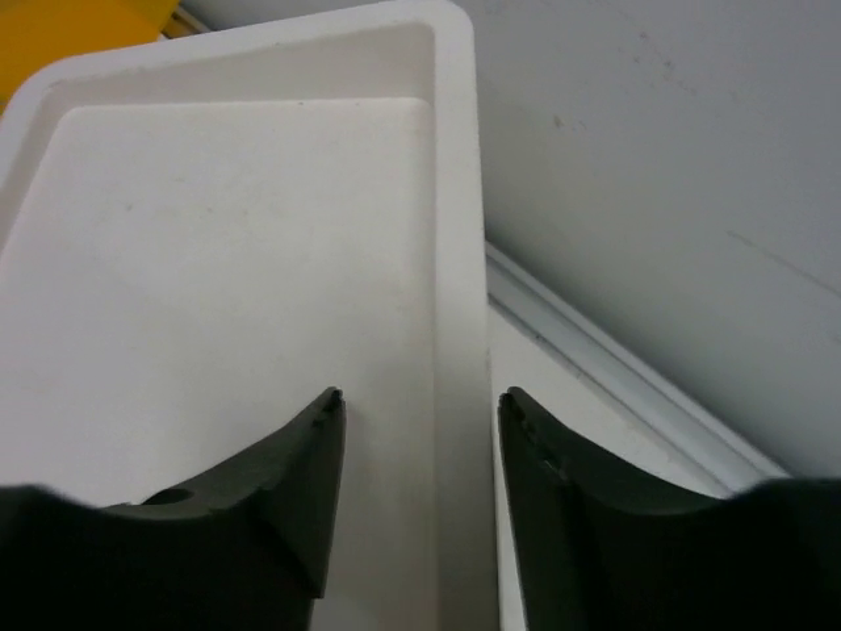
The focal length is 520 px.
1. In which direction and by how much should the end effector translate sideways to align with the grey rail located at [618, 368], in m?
0.17 m right, more or less.
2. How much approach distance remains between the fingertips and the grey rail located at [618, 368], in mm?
About 187 mm, forward only.
